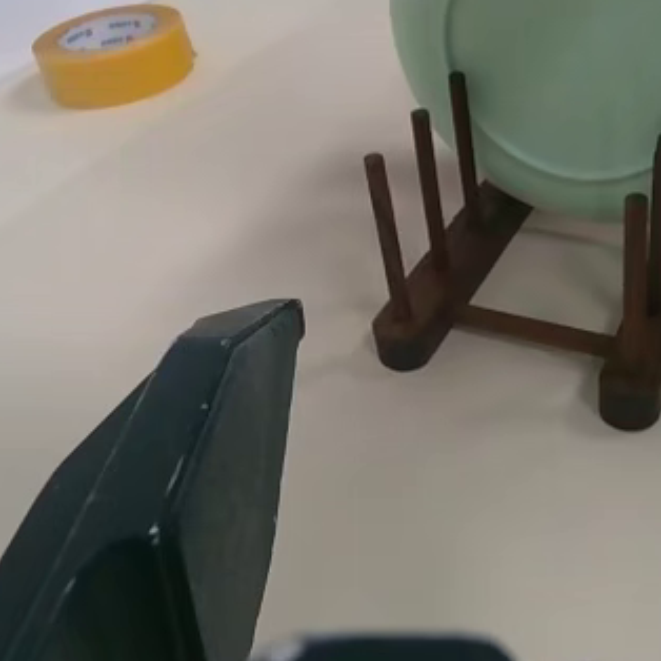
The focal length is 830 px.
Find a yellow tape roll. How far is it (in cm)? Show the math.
Position in the image: (114, 53)
Opposite edges: (40, 75), (189, 38)
Size in pixels = sqrt((189 - 40)^2 + (75 - 38)^2) = 154 px
Physical size ≈ 10.2 cm
Distance = focal length * physical size / size in pixels = 830 * 10.2 / 154 = 55.0 cm
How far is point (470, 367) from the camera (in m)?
0.33
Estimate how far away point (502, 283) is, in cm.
36.3
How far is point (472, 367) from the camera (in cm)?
33.4
